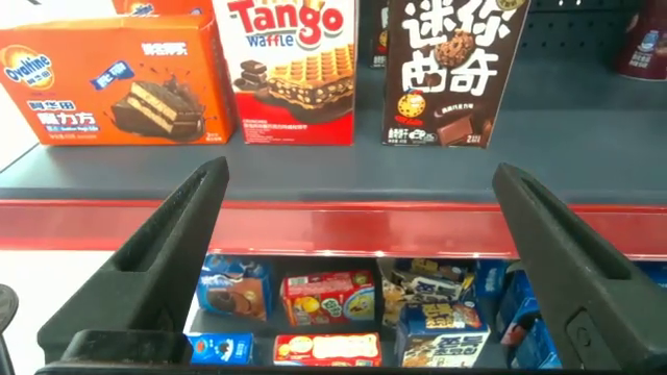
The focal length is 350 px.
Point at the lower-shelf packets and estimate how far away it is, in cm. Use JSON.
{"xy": [328, 297], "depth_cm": 56.4}
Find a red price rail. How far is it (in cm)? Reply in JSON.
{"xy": [354, 229], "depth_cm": 25.3}
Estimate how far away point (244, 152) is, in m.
0.30
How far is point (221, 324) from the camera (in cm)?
60.5
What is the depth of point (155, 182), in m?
0.27
